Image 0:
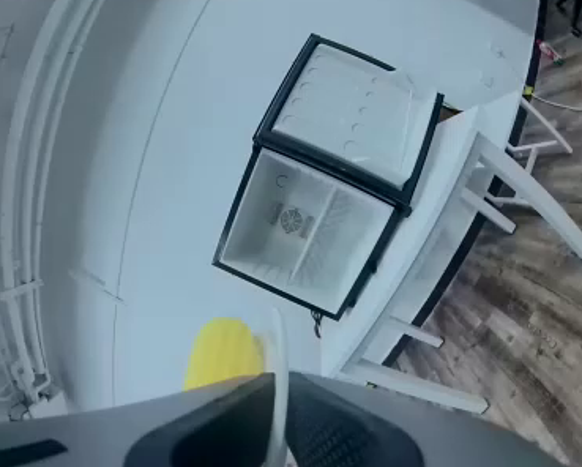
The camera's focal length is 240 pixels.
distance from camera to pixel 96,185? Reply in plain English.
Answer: The scene depth at pixel 96,185 is 1.44 m.
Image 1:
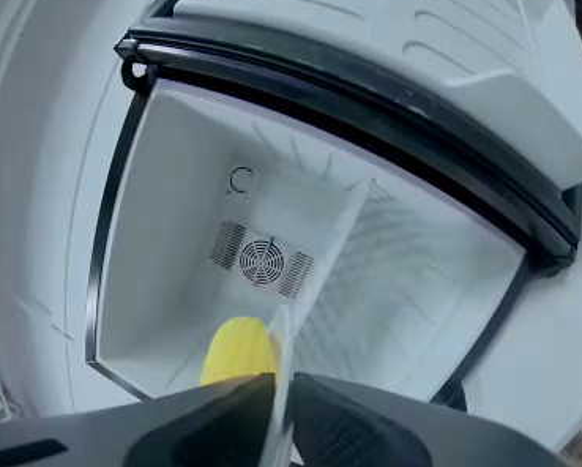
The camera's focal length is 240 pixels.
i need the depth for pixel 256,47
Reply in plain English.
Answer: Pixel 256,47 lies at roughly 0.15 m from the camera.
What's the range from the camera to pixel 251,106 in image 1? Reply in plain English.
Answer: In camera coordinates, pixel 251,106 in image 1 has a depth of 0.20 m.
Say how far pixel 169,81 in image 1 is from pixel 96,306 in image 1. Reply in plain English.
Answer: The actual distance between pixel 169,81 in image 1 and pixel 96,306 in image 1 is close to 0.28 m.
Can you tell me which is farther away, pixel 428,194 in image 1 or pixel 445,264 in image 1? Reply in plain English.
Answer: Ranking pixel 428,194 in image 1 and pixel 445,264 in image 1 by depth, the farther comes out as pixel 445,264 in image 1.
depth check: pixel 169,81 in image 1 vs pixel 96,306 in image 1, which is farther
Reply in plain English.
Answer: Of pixel 169,81 in image 1 and pixel 96,306 in image 1, the camera is farther from pixel 96,306 in image 1.
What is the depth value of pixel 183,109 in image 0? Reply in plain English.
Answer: In camera coordinates, pixel 183,109 in image 0 has a depth of 1.31 m.
